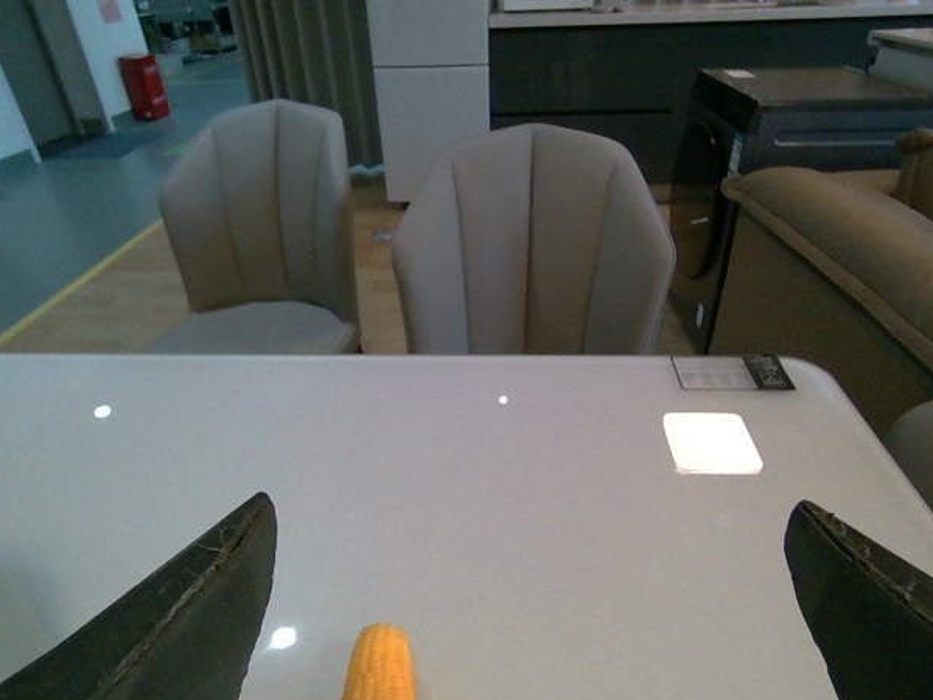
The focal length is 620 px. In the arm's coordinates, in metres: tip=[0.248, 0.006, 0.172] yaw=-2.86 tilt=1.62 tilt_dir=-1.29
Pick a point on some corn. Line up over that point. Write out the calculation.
Corn: pixel (378, 691)
Where the gripper would land: below the image
Gap right in the image ≈ -0.077 m
Gap up in the image ≈ 0.164 m
Image right, in the arm's axes = (cos(yaw), sin(yaw)) = (cos(-2.86), sin(-2.86)) = (-0.961, -0.278)
Image up, in the arm's axes = (-sin(yaw), cos(yaw)) = (0.278, -0.961)
Move = gap right × image right + gap up × image up = -0.077 × (-0.961, -0.278) + 0.164 × (0.278, -0.961) = (0.120, -0.136) m
Goal = tip + move = (0.248, 0.006) + (0.120, -0.136) = (0.368, -0.130) m
Distance to move = √(0.120² + (-0.136)²) = 0.181 m
Lined up already (within 0.02 m)? 0.181 ≥ 0.02, so no
